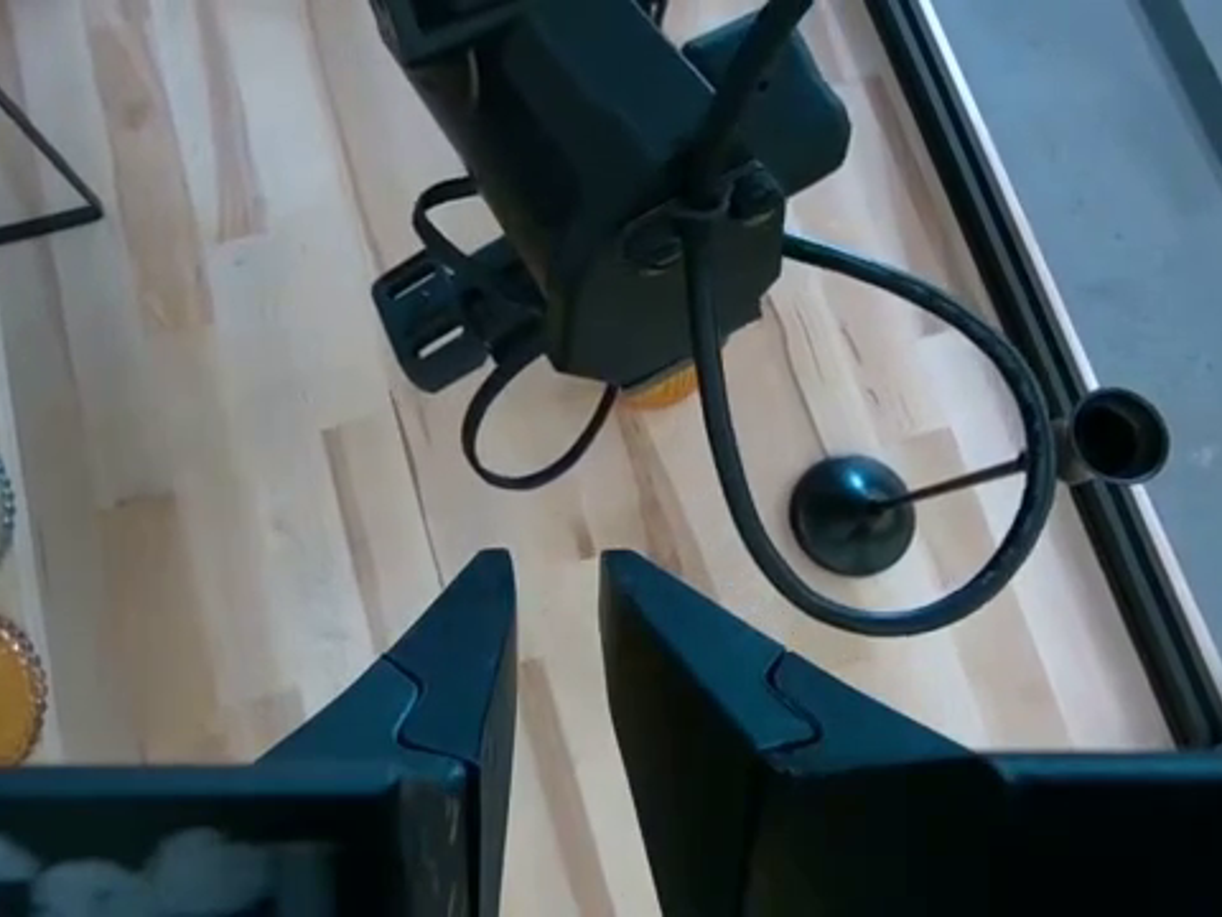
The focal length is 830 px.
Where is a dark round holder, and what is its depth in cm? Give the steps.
Location: (851, 536)
Endpoints: (790, 515), (915, 515)
Apparent size = 915 - 790 = 125 px
Physical size ≈ 6.5 cm
Distance = focal length × physical size / apparent size = 830 × 6.5 / 125 = 43.2 cm
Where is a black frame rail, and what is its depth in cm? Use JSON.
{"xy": [54, 225], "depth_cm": 49.8}
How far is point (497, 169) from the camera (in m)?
0.196
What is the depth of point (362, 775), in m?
0.036
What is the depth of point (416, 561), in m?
0.460
